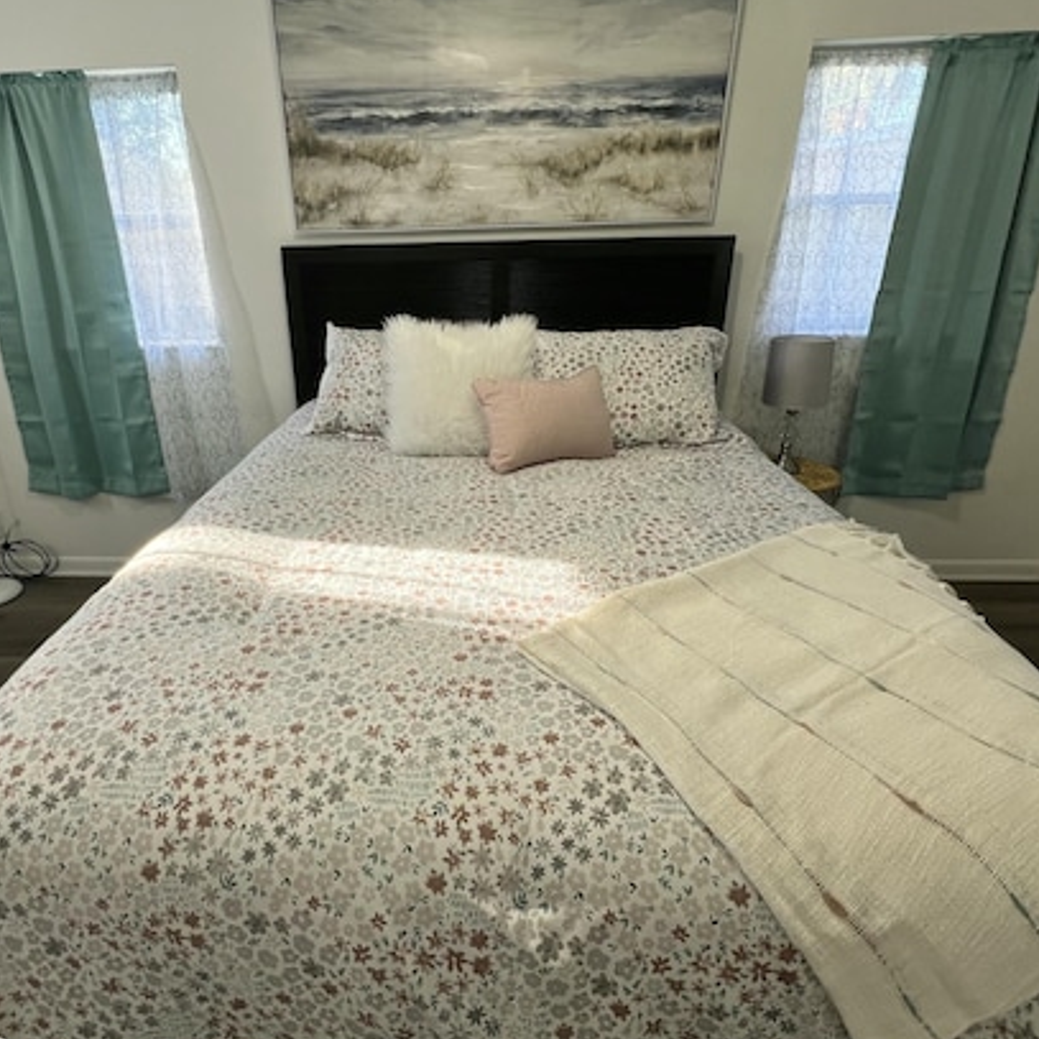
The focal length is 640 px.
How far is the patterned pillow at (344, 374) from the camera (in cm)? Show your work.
Edges: (350, 328), (350, 437)
Physical span ~ 36.6 cm
Apparent span = 437 - 328 = 109 px
Distance = focal length * physical span / apparent span = 640 * 36.6 / 109 = 214.9 cm
